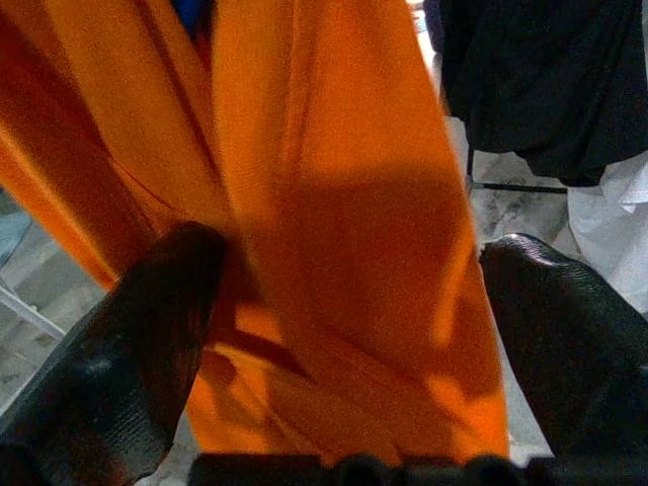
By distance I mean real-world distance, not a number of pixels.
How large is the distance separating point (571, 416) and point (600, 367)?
0.49 inches

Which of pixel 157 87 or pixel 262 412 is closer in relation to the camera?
pixel 157 87

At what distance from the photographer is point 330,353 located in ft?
0.354

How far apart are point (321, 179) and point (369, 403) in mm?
62

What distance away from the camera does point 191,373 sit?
0.079m

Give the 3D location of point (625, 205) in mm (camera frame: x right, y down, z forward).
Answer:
(492, -54, 675)

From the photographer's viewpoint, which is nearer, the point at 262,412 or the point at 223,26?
the point at 223,26

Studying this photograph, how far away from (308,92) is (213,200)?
0.032 m

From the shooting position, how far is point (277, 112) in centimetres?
8.2

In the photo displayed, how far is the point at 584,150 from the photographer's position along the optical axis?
620 mm

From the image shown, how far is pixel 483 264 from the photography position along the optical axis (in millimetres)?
103

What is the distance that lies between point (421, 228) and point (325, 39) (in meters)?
0.047

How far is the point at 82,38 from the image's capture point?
77 mm

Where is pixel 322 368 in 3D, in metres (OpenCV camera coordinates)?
(-0.001, 0.034, 0.108)

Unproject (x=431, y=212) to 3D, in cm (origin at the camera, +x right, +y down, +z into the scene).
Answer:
(2.5, -0.6, 9.6)

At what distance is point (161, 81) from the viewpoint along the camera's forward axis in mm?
81

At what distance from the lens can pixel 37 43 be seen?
3.08 inches

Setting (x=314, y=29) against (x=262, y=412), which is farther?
(x=262, y=412)

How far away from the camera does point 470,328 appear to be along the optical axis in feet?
0.325

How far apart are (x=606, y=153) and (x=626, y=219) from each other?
17.3cm

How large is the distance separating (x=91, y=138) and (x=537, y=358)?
0.338ft
